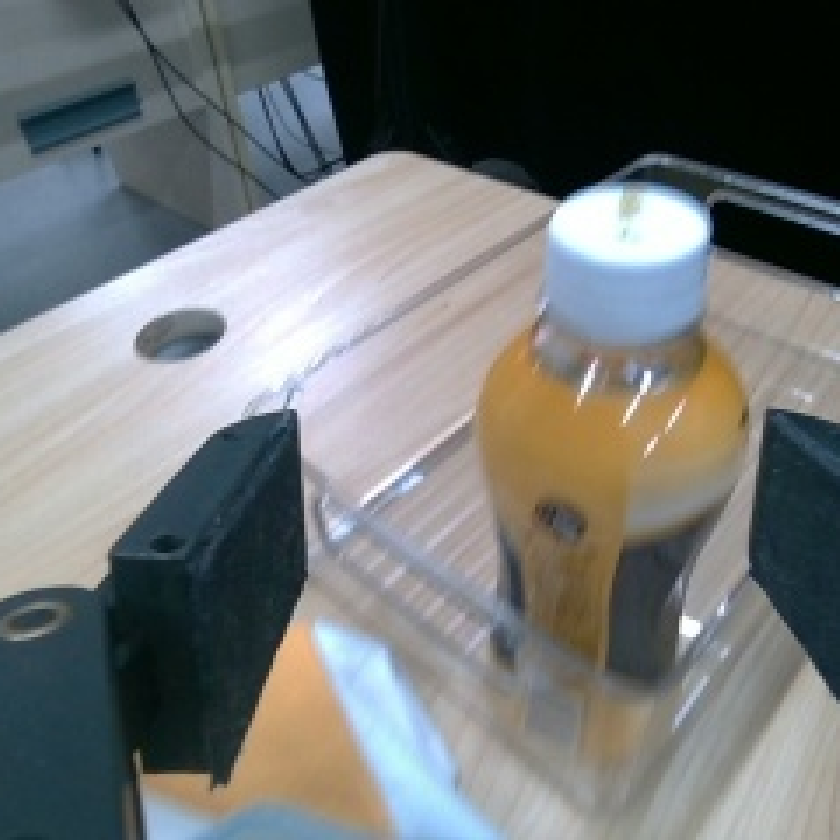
How wide should I open the fingers to get around the white cap at (x=628, y=229)? (in cm) About 2.8 cm
What's the camera's distance to the small bottle at (x=614, y=418)? (in cm) About 14.5 cm
The white cap at (x=628, y=229) — depth? (in cm) About 13.8 cm
